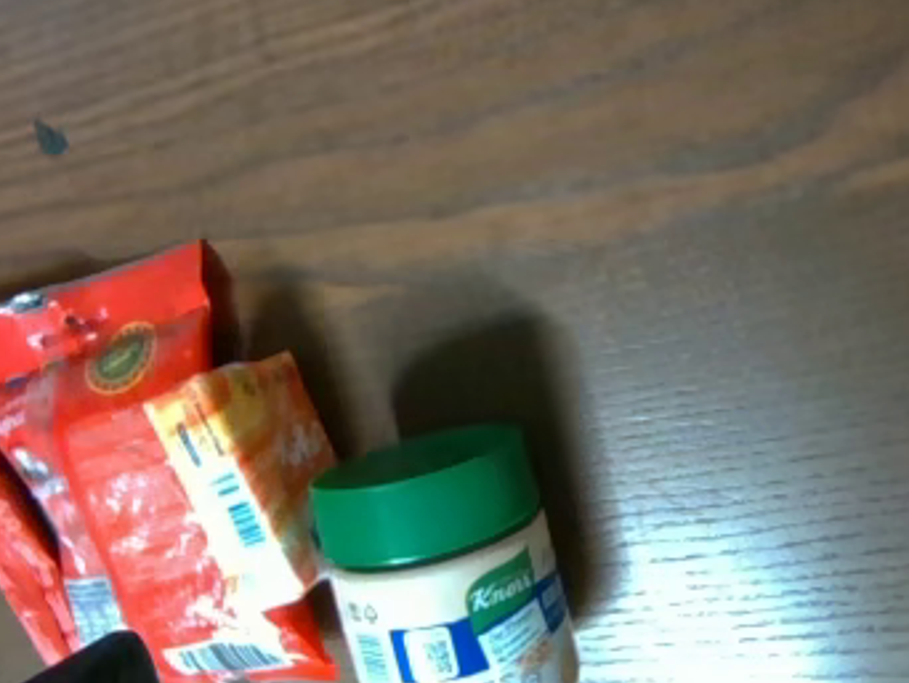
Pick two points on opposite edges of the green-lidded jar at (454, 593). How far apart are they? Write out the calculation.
Real size ≈ 6.2 cm
Endpoints: (343, 625), (553, 566)
Apparent size = √((553 − 343)² + (625 − 566)²) = 218 px
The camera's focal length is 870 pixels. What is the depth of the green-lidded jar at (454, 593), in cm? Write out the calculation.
Distance from the camera = focal length × real size ÷ apparent size = 870 × 6.2 ÷ 218 = 24.7 cm
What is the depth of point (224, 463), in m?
0.257
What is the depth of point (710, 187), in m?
0.254
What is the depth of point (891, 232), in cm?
24.3
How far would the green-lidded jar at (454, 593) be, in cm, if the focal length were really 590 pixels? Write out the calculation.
Distance from the camera = focal length × real size ÷ apparent size = 590 × 6.2 ÷ 218 = 16.8 cm
